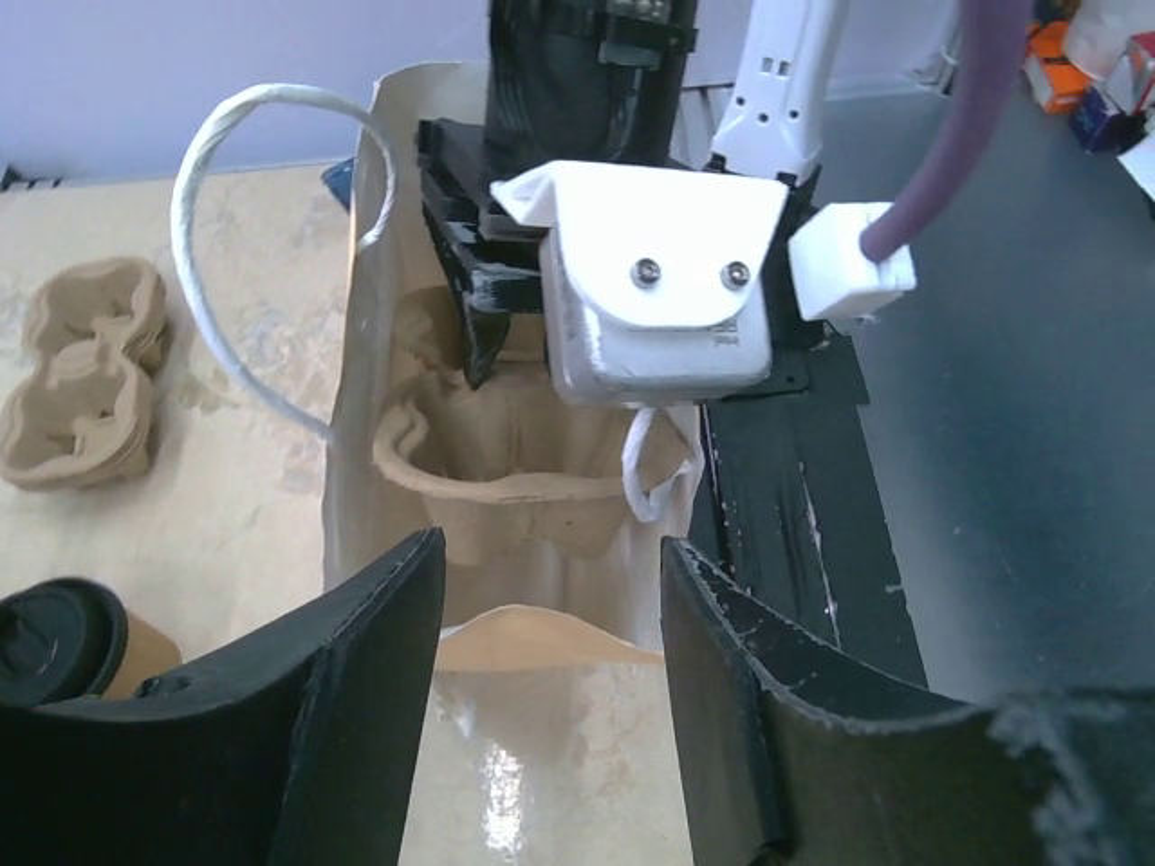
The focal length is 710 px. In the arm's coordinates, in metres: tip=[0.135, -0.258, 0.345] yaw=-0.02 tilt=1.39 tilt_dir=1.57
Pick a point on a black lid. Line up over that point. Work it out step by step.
Black lid: at (62, 626)
Spot straight below the gripper: (632, 758)
Gap right in the image ≈ -0.311 m
Gap up in the image ≈ 0.058 m
Image right, in the arm's axes = (cos(yaw), sin(yaw)) = (cos(-0.02), sin(-0.02)) = (1.000, -0.020)
Image up, in the arm's axes = (-sin(yaw), cos(yaw)) = (0.020, 1.000)
Move = gap right · image right + gap up · image up = -0.311 · (1.000, -0.020) + 0.058 · (0.020, 1.000) = (-0.310, 0.064) m
New position = tip + move = (0.135, -0.258) + (-0.310, 0.064) = (-0.175, -0.194) m
Length of the move = √((-0.310)² + 0.064²) = 0.317 m
Lined up before the move (within 0.02 m)? 0.317 ≥ 0.02, so no
